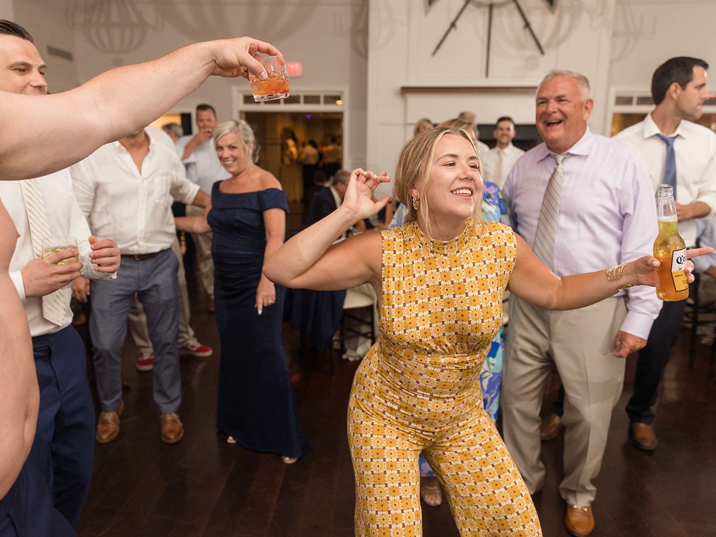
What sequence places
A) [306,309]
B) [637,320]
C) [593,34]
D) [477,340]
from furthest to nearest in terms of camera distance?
[593,34]
[306,309]
[637,320]
[477,340]

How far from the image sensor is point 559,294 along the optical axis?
150cm

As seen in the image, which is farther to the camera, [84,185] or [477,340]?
[84,185]

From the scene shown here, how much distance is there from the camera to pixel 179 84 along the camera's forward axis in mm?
978

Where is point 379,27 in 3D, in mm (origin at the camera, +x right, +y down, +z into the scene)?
(292, -3319, 6962)

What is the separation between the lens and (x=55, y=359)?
5.01ft

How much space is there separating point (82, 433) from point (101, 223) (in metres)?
1.28

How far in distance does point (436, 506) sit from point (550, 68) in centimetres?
640

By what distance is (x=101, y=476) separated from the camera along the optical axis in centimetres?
239

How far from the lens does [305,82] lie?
7626 millimetres

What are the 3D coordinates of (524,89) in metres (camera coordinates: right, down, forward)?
(2.24, -2.41, 6.83)

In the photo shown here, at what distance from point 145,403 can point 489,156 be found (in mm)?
4030

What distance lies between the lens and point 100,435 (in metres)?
2.69

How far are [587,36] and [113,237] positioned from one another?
6.71m

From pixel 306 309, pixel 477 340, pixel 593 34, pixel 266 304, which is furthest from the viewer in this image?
pixel 593 34

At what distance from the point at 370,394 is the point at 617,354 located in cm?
111

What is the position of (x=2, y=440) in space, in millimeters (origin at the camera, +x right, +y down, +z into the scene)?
(-545, 264, 774)

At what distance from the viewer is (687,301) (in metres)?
3.98

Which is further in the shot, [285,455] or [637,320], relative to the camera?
[285,455]

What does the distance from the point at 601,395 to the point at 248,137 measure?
199cm

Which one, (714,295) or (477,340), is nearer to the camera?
(477,340)

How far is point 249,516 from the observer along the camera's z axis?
214cm

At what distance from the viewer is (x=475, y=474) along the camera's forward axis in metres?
1.35
